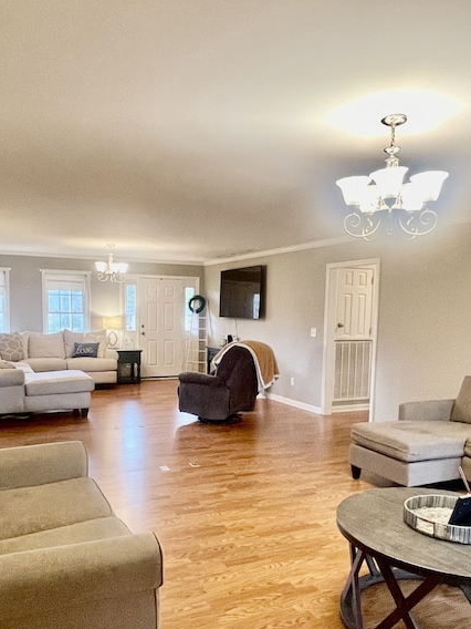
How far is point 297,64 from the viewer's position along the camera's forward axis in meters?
2.14

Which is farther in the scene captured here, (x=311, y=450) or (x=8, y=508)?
(x=311, y=450)

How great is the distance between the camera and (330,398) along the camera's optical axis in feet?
23.3

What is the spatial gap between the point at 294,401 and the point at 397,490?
496cm

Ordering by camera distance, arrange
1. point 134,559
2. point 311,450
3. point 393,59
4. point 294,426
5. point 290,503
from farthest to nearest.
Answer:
point 294,426, point 311,450, point 290,503, point 393,59, point 134,559

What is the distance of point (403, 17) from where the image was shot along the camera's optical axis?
1806 millimetres

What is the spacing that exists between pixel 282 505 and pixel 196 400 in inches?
116

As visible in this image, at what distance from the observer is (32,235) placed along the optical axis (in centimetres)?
715

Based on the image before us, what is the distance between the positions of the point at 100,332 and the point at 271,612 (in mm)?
7622

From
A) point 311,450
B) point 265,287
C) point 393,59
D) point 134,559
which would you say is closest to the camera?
point 134,559

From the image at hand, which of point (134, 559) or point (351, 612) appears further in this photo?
point (351, 612)

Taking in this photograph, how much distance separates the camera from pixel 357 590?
224 centimetres

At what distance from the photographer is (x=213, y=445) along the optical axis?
5361 millimetres

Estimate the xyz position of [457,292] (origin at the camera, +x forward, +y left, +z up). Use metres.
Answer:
(5.23, -2.15, 0.19)

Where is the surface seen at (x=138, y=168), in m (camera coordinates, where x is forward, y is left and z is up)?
(3.69, 0.68, 1.00)

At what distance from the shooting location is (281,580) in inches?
103

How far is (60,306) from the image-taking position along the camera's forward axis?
947 cm

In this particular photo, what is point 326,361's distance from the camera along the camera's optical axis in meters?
7.09

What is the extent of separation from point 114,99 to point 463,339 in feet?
13.2

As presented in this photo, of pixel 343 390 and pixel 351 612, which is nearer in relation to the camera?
pixel 351 612

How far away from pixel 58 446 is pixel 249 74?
2114mm

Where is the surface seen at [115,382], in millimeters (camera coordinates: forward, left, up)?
(8912, 2101, -1200)

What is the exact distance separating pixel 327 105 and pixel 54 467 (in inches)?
90.9
